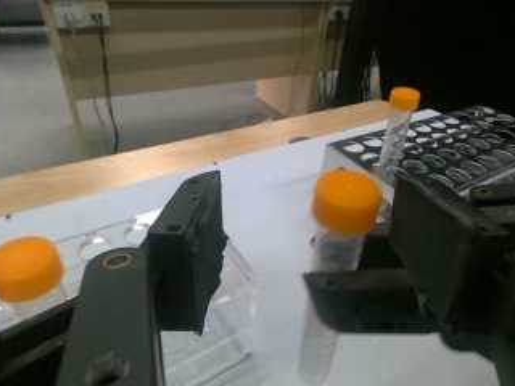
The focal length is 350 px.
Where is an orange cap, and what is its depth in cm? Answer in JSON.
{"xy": [24, 269], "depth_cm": 11.2}
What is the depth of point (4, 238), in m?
0.282
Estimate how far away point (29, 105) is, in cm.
207.7
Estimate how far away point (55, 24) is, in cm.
118.1
